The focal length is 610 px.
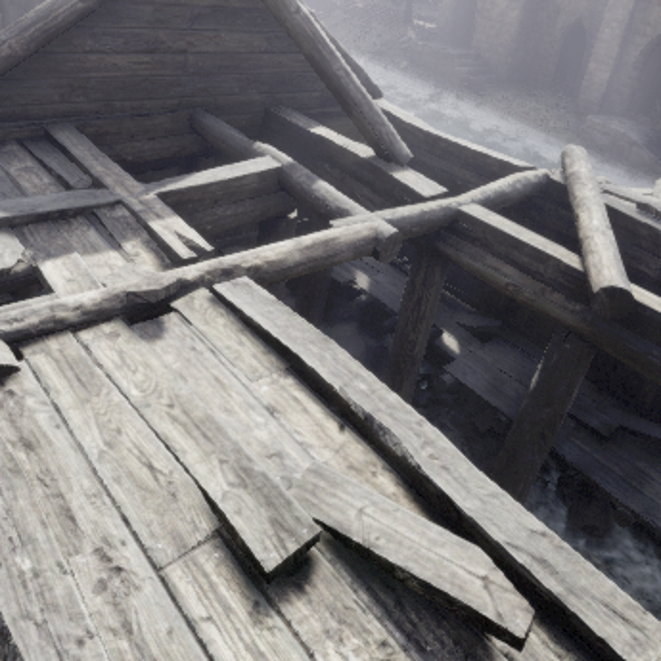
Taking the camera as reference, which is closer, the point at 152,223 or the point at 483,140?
the point at 152,223

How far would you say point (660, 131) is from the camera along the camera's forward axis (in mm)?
27184

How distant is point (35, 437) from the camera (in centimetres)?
424

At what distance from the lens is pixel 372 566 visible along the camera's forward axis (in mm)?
3881

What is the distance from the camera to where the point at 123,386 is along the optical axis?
185 inches

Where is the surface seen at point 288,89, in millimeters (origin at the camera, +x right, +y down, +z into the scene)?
(-781, -4497, 10831)

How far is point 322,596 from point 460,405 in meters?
9.06

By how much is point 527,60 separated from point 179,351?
110ft

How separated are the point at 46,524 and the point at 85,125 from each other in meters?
6.81

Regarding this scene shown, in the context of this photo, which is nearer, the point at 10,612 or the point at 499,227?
the point at 10,612

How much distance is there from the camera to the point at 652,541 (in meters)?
10.9

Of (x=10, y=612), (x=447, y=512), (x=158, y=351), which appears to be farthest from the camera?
(x=158, y=351)

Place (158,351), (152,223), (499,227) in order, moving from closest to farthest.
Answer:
(158,351) → (152,223) → (499,227)

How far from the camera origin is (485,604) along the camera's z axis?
137 inches

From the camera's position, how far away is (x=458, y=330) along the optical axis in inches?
449

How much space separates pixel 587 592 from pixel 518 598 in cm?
58

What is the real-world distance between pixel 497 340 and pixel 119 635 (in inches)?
352

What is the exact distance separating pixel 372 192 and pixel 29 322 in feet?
18.5

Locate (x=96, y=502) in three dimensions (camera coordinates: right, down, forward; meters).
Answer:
(-1.39, 0.99, 3.93)

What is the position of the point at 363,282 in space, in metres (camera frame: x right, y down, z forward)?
(0.66, -1.02, 12.27)

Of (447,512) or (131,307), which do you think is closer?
(447,512)

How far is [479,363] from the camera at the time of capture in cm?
1057

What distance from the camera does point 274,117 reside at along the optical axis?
34.7ft
